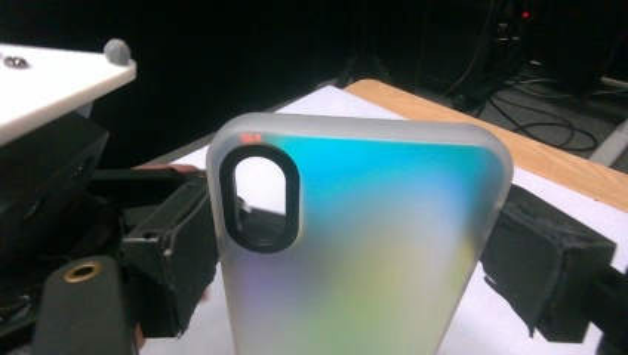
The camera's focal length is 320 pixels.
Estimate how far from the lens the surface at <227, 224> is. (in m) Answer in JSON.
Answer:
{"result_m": 0.077}
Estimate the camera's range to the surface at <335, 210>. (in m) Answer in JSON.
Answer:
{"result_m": 0.074}
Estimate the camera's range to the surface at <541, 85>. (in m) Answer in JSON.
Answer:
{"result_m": 1.747}
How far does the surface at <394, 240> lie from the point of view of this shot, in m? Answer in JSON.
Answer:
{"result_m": 0.078}
